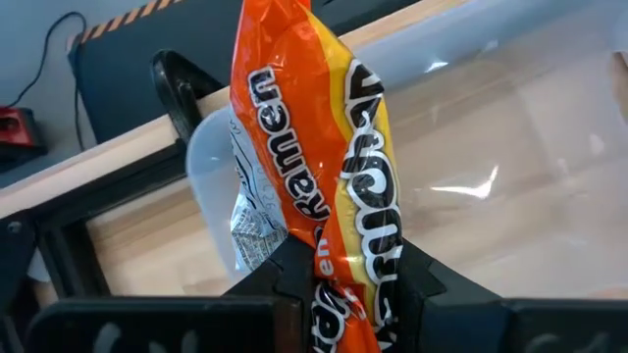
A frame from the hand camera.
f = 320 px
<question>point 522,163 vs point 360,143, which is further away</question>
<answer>point 522,163</answer>
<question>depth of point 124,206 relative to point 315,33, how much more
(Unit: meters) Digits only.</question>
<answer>0.146</answer>
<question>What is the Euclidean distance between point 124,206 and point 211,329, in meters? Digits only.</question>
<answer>0.226</answer>
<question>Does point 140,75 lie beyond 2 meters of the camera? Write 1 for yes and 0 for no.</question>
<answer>0</answer>
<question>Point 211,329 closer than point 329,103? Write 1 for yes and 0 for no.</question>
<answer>1</answer>
